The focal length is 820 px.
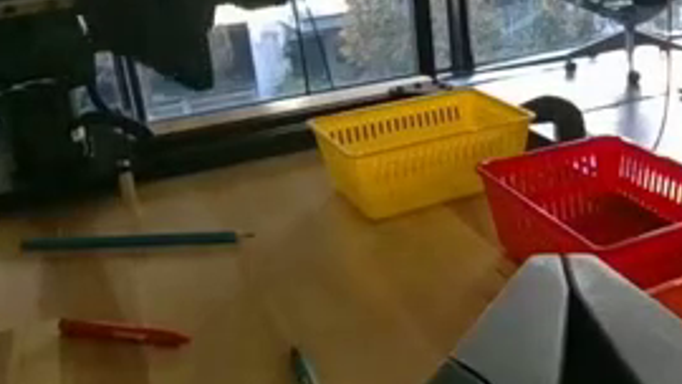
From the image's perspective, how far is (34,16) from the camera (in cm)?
68.5

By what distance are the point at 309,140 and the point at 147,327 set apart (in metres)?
0.332

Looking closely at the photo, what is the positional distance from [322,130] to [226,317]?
20.4 cm

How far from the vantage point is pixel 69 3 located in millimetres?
690

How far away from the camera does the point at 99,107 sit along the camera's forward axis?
769mm

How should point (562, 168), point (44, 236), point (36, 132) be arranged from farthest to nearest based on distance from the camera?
point (36, 132)
point (44, 236)
point (562, 168)

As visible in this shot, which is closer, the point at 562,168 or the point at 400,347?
the point at 400,347

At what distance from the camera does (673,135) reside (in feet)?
10.095

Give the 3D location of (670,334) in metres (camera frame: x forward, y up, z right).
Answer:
(0.075, -0.014, 0.032)

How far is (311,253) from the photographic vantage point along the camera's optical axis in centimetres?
57.9

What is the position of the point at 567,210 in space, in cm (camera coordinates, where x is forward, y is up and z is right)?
(55.2, -1.3, 15.7)

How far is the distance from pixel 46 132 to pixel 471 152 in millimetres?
359

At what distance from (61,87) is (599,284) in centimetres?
69.0

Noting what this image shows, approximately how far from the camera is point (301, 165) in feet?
2.469

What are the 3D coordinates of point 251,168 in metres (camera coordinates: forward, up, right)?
(0.763, 0.023, -0.076)

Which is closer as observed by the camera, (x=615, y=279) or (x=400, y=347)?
(x=615, y=279)

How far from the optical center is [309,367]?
1.440 feet

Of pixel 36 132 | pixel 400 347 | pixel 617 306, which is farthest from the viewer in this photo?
pixel 36 132

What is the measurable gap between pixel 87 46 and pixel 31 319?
0.836ft

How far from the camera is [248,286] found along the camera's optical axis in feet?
1.786

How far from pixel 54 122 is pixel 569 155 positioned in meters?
0.432

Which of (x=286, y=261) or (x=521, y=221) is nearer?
(x=521, y=221)

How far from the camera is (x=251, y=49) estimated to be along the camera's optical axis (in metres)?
3.640
